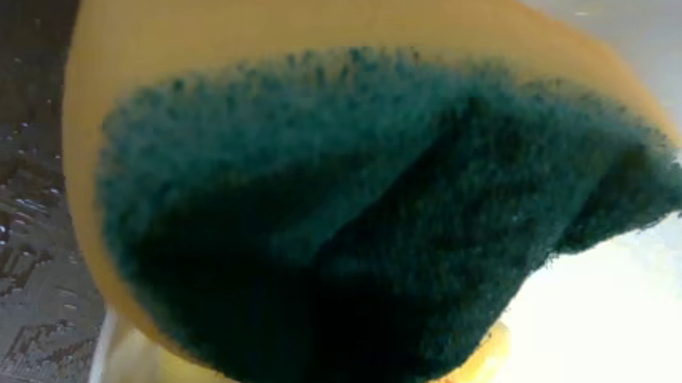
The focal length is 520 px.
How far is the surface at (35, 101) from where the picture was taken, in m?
about 0.077 metres

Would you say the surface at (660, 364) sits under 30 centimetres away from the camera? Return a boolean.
true

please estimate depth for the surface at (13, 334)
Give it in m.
about 0.088 metres

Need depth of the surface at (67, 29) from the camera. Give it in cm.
about 7.4 centimetres

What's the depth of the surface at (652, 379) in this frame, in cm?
about 13.2 centimetres

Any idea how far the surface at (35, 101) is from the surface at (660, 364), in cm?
about 15.0 centimetres

